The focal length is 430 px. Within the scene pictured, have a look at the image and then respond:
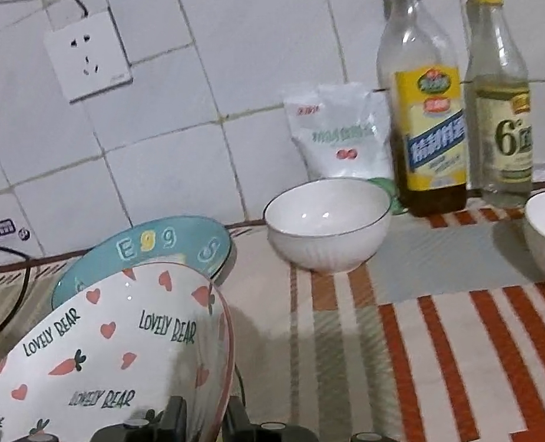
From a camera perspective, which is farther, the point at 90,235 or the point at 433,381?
the point at 90,235

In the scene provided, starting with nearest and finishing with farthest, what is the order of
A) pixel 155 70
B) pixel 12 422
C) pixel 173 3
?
1. pixel 12 422
2. pixel 173 3
3. pixel 155 70

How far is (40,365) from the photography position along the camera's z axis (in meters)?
0.215

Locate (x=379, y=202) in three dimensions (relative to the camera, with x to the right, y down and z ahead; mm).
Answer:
(103, -20, 413)

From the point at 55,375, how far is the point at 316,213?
0.303 metres

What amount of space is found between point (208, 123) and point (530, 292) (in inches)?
14.99

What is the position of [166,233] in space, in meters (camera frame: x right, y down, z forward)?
(-0.127, 0.014, 0.517)

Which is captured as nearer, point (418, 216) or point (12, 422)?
point (12, 422)

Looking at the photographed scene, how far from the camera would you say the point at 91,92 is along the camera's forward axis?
0.474m

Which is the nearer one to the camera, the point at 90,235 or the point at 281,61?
the point at 281,61

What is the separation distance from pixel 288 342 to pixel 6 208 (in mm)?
460

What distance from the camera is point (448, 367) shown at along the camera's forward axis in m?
0.281

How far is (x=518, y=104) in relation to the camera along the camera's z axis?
40.4 cm

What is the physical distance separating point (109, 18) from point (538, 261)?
0.486m

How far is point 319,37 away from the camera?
45.5 cm

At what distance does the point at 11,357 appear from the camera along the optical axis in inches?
8.51

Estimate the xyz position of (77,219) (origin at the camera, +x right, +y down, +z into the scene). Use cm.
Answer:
(-26.3, -0.8, 55.8)

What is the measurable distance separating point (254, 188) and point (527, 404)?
1.279ft

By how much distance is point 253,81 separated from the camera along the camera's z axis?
0.480 m

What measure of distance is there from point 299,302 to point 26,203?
41.2cm

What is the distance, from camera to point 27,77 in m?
0.466

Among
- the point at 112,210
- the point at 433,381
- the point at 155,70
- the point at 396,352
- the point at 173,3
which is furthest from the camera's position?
the point at 112,210

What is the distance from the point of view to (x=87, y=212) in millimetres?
553
